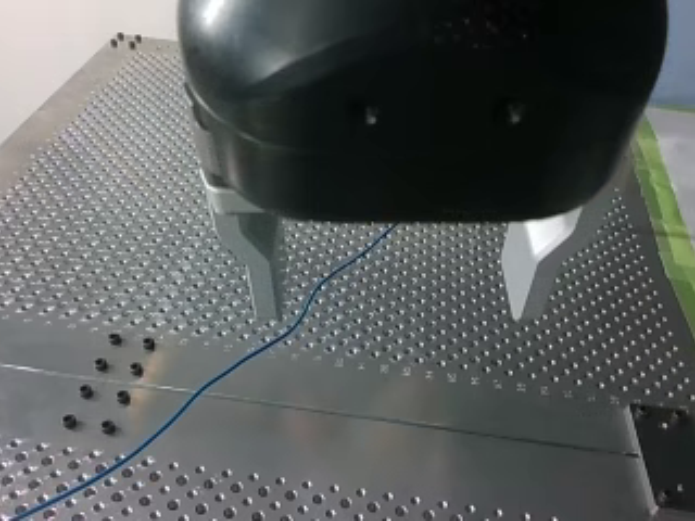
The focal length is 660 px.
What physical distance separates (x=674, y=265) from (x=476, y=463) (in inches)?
14.69

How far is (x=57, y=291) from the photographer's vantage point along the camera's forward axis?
0.621 metres

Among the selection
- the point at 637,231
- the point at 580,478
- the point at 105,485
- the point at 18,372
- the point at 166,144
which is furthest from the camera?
the point at 166,144

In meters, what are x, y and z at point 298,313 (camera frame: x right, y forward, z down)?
(-0.046, 0.623, 0.050)

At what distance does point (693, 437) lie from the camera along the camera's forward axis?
21.24 inches

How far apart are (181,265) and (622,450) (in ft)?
1.432

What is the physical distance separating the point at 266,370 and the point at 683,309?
0.426 m

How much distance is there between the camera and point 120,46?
1.073 metres

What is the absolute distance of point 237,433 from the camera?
0.511 m

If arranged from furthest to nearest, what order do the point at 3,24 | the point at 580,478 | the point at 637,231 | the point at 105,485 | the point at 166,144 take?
the point at 3,24, the point at 166,144, the point at 637,231, the point at 580,478, the point at 105,485

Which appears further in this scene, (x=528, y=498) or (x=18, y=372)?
(x=18, y=372)

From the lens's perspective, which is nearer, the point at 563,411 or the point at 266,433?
the point at 266,433

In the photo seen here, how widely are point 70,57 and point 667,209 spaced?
1420mm

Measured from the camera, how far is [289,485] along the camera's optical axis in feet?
1.574

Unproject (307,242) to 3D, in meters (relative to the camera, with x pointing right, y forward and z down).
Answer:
(-0.043, 0.710, -0.020)

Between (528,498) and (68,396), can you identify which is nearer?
(528,498)

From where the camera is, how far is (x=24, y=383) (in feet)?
1.749

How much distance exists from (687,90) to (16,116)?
1590mm

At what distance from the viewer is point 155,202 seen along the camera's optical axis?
2.442 ft

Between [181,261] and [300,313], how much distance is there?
0.462 ft

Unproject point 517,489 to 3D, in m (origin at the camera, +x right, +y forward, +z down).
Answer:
(0.128, 0.492, 0.172)

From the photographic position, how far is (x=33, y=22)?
5.231 ft

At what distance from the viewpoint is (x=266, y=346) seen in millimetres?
585
